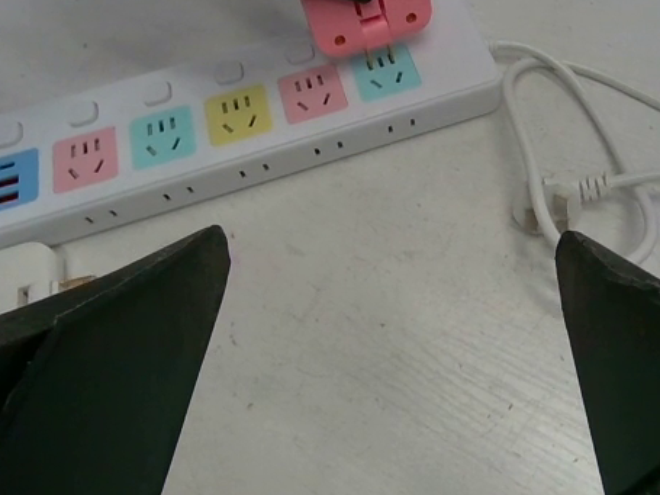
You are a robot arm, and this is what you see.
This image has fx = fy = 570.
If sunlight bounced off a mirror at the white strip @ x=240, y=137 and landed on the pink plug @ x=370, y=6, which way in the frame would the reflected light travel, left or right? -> right
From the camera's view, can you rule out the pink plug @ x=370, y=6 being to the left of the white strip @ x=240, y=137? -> yes
